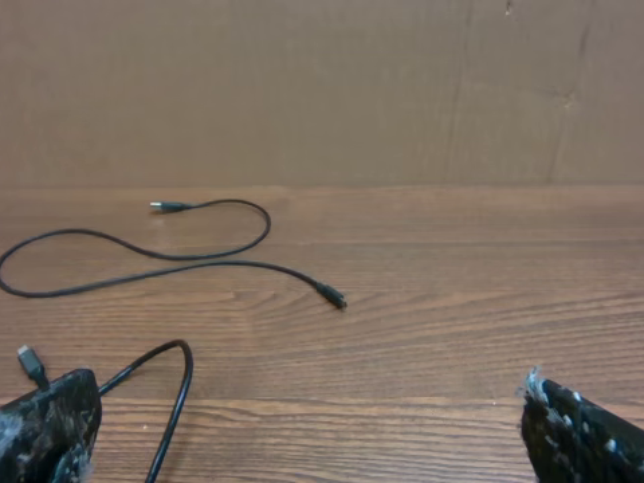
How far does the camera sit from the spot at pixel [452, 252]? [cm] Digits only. 46.0
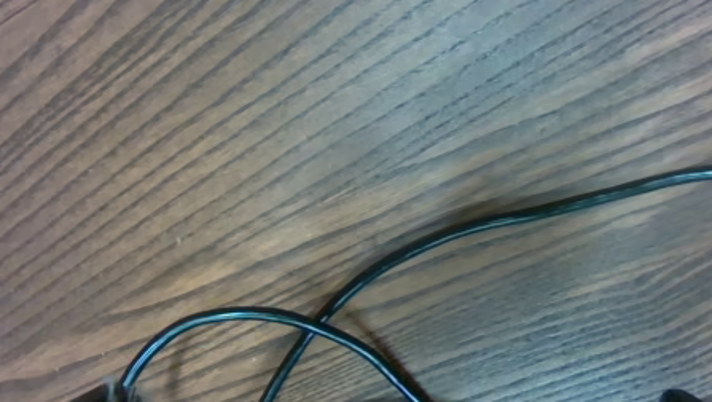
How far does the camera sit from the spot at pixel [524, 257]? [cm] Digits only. 18.1
